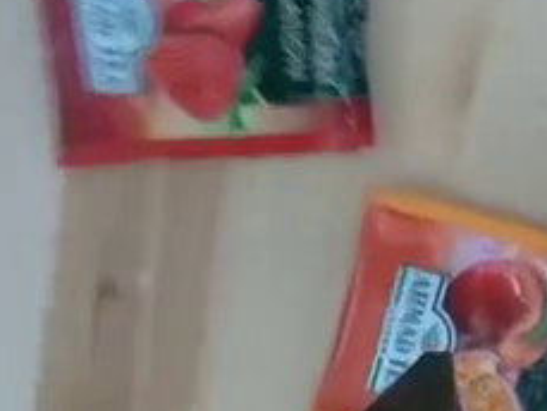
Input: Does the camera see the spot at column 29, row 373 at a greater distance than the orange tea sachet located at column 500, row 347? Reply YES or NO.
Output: YES
